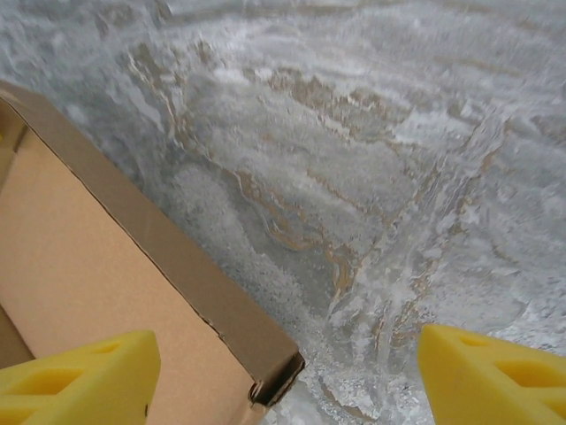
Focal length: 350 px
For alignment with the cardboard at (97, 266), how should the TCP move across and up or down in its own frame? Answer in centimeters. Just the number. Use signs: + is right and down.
(-12.7, 6.0)
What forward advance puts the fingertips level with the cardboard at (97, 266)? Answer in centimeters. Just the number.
12.7
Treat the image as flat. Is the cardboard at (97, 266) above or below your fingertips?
above
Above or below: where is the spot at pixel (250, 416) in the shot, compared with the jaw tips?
below
